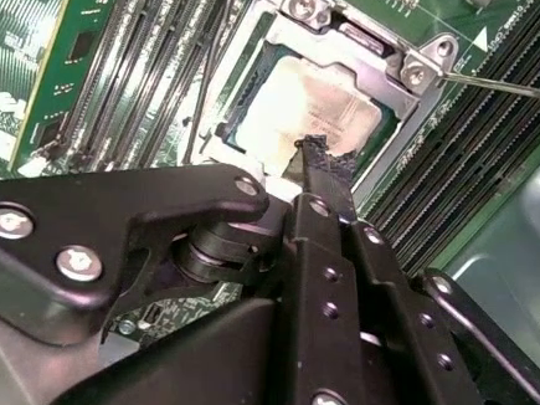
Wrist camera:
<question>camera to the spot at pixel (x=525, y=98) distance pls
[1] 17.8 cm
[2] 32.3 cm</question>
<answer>[1] 17.8 cm</answer>
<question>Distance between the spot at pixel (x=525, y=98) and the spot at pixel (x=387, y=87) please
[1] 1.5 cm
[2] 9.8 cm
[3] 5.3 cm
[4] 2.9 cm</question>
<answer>[3] 5.3 cm</answer>
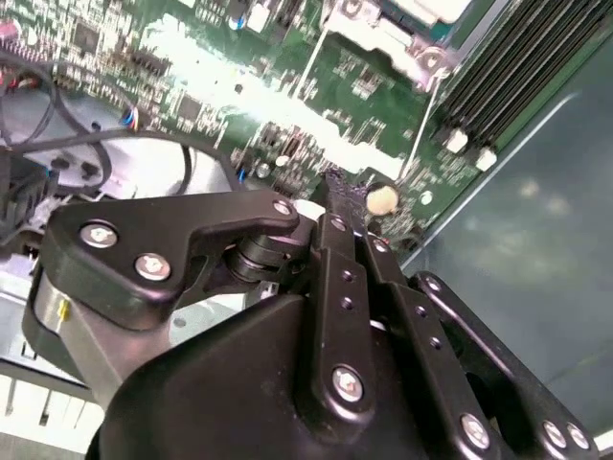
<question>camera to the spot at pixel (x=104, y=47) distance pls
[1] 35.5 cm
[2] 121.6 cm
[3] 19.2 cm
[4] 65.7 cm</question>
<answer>[3] 19.2 cm</answer>
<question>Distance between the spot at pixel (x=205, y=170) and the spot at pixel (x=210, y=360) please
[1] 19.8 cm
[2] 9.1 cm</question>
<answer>[1] 19.8 cm</answer>
